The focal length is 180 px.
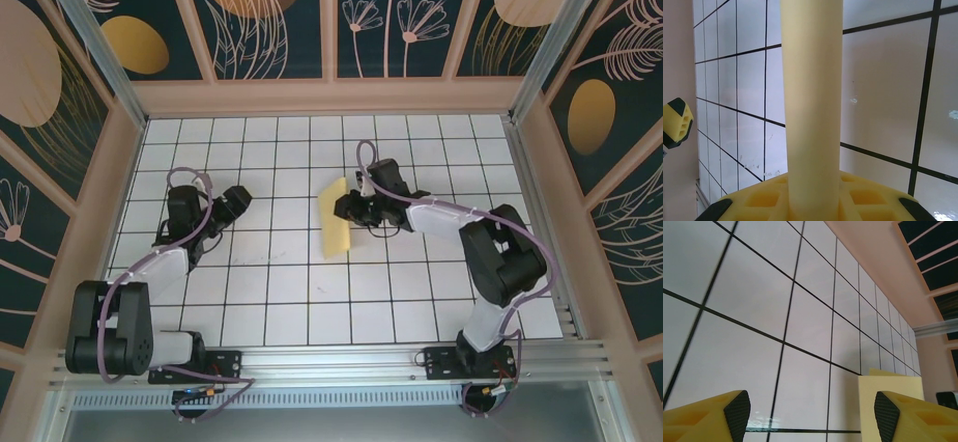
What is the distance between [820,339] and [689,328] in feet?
0.592

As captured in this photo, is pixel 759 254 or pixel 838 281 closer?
pixel 759 254

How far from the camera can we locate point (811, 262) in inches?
12.57

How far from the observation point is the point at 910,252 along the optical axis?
0.486 metres

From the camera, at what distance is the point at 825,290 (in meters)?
0.335

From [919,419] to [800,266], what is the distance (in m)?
0.274

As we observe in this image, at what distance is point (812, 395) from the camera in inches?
9.85

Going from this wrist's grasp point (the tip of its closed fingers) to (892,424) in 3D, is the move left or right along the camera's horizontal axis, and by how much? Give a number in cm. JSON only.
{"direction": "right", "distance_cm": 3.3}

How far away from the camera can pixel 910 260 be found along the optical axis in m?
0.507

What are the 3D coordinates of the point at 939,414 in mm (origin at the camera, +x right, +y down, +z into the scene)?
(49, 31, 68)

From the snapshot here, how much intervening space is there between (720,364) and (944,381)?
85.3cm

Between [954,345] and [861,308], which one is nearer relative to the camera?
[861,308]

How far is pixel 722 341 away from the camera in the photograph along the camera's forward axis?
17.6 centimetres

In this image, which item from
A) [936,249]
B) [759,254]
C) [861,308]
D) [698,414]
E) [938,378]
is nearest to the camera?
[698,414]

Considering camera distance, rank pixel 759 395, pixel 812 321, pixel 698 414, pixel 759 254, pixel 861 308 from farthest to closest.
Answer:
pixel 861 308 > pixel 812 321 > pixel 759 254 > pixel 759 395 > pixel 698 414

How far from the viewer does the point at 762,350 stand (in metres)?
0.207

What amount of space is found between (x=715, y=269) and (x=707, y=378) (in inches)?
4.31

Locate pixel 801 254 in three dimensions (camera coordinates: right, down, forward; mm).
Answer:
(-13, -130, 304)

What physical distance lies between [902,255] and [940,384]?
556 mm

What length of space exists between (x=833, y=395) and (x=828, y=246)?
29.4cm

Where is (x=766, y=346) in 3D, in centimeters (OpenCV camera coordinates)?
(-5.0, 1.7, 21.3)

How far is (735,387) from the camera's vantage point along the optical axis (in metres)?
0.175

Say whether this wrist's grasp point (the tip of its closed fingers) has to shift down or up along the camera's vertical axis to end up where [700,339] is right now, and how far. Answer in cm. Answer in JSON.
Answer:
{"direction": "up", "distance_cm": 2.8}

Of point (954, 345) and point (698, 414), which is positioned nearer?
point (698, 414)

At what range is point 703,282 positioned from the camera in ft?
0.573

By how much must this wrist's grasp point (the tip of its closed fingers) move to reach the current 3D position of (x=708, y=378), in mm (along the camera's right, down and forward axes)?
(-91, 6, 66)

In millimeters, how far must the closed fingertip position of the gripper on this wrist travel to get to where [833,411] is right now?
202
